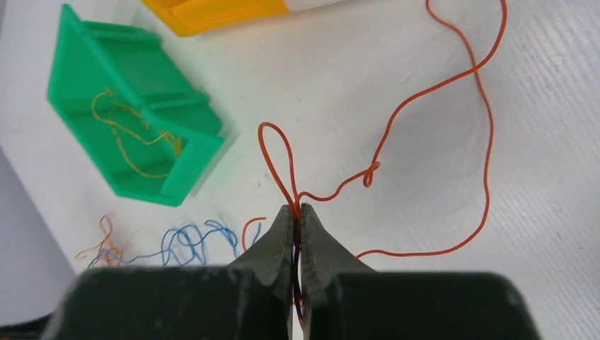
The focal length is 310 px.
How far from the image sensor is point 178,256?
1.425 feet

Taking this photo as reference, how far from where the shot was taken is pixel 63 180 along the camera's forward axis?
1.842ft

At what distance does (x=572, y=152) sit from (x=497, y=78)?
0.06 m

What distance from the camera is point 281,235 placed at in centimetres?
9.9

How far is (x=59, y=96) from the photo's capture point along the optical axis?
0.33 m

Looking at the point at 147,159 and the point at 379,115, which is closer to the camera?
the point at 379,115

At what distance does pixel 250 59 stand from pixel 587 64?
9.53 inches

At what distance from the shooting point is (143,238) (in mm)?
467

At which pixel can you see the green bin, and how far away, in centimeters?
(134, 134), 36.1 centimeters

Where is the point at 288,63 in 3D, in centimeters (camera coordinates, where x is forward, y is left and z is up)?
(26.5, 0.7, 9.3)

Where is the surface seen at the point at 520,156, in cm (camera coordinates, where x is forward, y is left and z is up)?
(19.8, -14.9, 0.8)

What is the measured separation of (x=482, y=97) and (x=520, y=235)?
10.2cm

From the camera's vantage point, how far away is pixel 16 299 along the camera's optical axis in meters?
0.63

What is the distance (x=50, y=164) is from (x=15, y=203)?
0.777 ft

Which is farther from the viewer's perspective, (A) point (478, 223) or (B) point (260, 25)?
(B) point (260, 25)

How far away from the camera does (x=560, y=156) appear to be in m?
0.19

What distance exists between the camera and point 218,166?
0.35 meters

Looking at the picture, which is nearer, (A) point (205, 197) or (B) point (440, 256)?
(B) point (440, 256)
